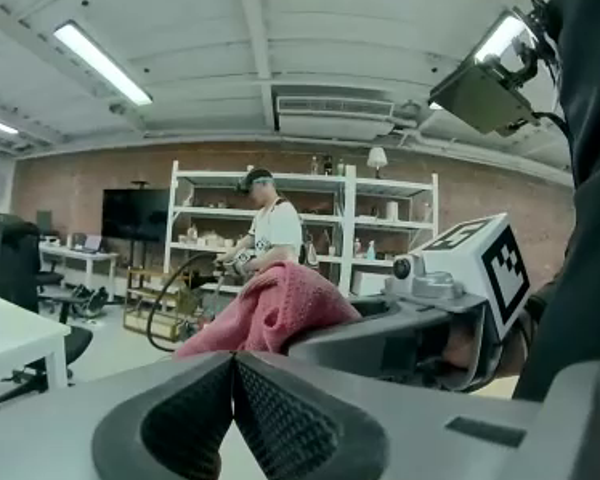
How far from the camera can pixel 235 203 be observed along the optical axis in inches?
124.61

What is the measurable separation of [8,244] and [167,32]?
2.157 metres

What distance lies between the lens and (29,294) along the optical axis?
921 millimetres

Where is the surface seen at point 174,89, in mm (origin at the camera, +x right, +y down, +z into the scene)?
(-1379, -1801, 2300)

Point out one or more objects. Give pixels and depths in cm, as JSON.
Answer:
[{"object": "cloth", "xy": [270, 304], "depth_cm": 14.9}]

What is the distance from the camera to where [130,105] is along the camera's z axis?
2537 mm

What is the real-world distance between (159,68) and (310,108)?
5.738 feet

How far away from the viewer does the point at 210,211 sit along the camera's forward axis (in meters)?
2.614

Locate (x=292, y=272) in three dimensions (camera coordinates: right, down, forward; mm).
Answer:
(-4, 20, 154)

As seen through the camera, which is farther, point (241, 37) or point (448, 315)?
point (241, 37)

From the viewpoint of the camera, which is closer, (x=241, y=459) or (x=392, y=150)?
(x=241, y=459)

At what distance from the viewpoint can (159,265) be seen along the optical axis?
3.179m

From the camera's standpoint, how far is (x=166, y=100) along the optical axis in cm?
260.8

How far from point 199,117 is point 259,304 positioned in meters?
3.813

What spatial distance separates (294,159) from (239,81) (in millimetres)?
1305

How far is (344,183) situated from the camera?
275.2 cm

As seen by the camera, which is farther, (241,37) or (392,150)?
(392,150)

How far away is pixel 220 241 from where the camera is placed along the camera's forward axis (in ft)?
9.006
